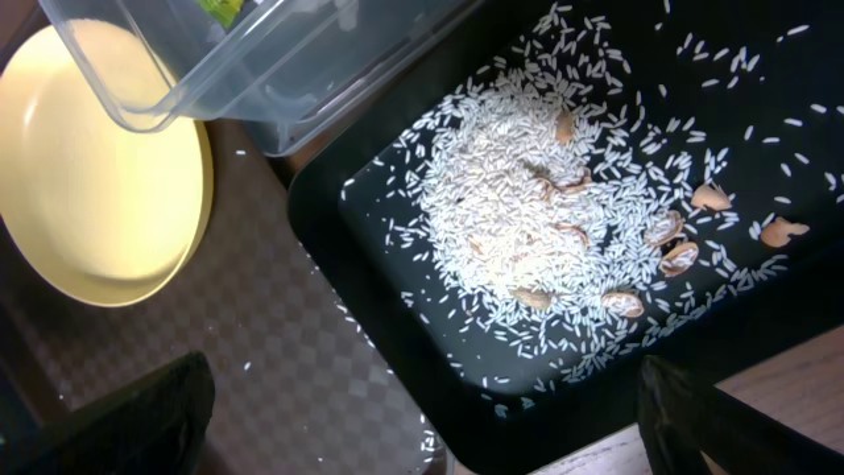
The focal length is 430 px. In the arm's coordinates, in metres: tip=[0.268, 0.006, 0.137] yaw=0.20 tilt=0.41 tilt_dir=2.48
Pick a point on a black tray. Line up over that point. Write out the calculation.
Black tray: at (786, 310)
Going straight down, the gripper lands at: (491, 269)
Gap right in the picture ≈ 0.129 m
Gap up in the picture ≈ -0.008 m
Picture right, in the arm's axes = (cos(yaw), sin(yaw)) = (cos(0.20), sin(0.20)) = (0.980, 0.199)
Picture up, in the arm's axes = (-sin(yaw), cos(yaw)) = (-0.199, 0.980)
Move = gap right × picture right + gap up × picture up = 0.129 × (0.980, 0.199) + (-0.008) × (-0.199, 0.980) = (0.128, 0.018) m
New position = tip + move = (0.268, 0.006) + (0.128, 0.018) = (0.396, 0.024) m
Length of the move = √(0.128² + 0.018²) = 0.129 m
Lined up to begin with (within 0.02 m)? 0.129 ≥ 0.02, so no
